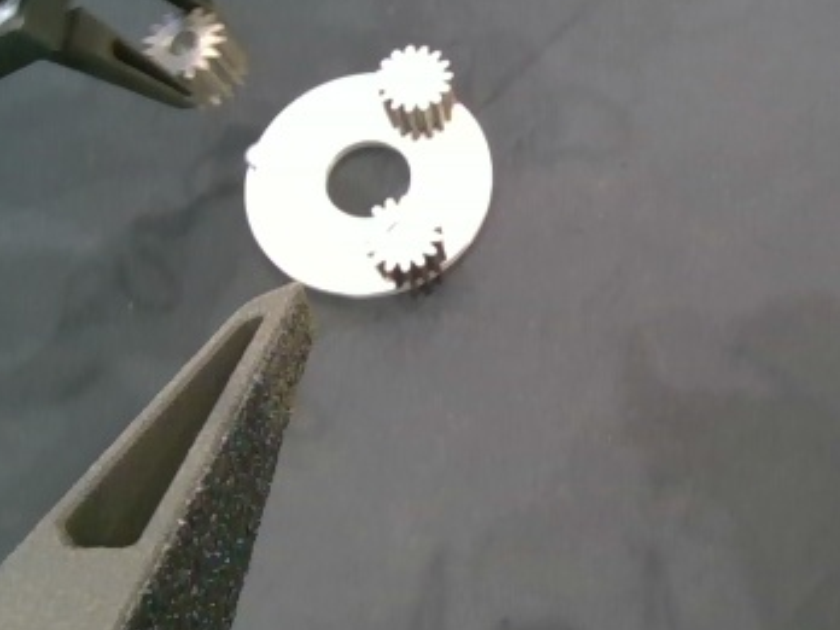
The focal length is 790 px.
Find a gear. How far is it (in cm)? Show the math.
Position in the image: (416, 68)
Endpoints: (415, 49), (415, 136)
Size in pixels = 136 − 49 = 87 px
Real size ≈ 4.6 cm
Distance from the camera = focal length × real size ÷ size in pixels = 790 × 4.6 ÷ 87 = 41.8 cm
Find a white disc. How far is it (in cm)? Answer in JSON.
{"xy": [315, 237], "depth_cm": 42.9}
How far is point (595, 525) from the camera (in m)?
0.383
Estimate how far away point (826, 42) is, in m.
0.468
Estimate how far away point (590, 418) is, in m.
0.400
